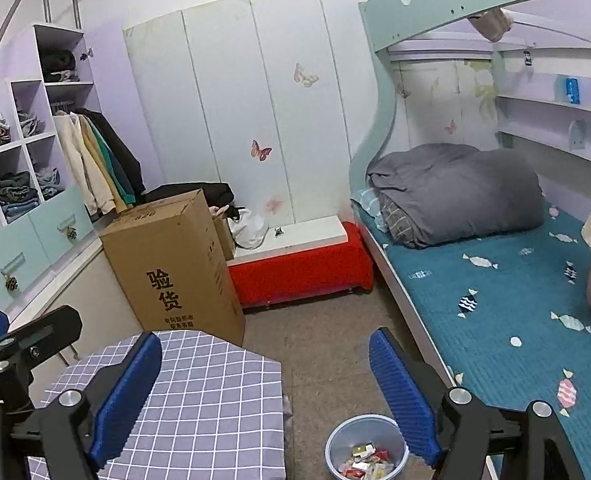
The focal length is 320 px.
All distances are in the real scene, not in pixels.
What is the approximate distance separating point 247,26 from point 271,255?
4.335 ft

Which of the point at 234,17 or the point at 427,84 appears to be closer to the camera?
the point at 234,17

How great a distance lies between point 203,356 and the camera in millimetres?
613

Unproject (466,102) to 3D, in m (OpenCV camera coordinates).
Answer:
(1.129, -0.891, 1.710)

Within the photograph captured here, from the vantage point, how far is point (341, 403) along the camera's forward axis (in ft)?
3.913

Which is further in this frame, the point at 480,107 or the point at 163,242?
the point at 480,107

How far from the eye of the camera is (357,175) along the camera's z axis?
187.3 cm

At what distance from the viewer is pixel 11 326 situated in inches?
28.13

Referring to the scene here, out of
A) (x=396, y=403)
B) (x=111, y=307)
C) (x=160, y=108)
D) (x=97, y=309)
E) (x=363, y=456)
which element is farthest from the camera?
(x=160, y=108)

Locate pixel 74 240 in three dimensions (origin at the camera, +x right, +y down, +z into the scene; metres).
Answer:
(-0.962, -0.005, 1.144)

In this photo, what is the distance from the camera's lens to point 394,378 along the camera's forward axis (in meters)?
0.090

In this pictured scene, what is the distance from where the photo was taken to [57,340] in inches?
4.11

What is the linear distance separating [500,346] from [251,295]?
52.05 inches

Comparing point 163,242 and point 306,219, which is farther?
point 306,219

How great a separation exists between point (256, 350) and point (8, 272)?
123.6cm

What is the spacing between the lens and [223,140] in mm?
1760

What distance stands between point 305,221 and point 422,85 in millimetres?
1155

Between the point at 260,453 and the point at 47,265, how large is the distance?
1.107 metres

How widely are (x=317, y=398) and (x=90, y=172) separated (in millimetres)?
1460

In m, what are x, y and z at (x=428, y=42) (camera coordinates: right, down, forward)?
(0.830, -1.189, 1.525)

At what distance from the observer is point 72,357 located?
2.899ft

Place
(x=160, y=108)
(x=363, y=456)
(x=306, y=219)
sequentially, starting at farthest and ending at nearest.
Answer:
(x=306, y=219), (x=160, y=108), (x=363, y=456)

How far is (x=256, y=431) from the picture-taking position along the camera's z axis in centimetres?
43.0
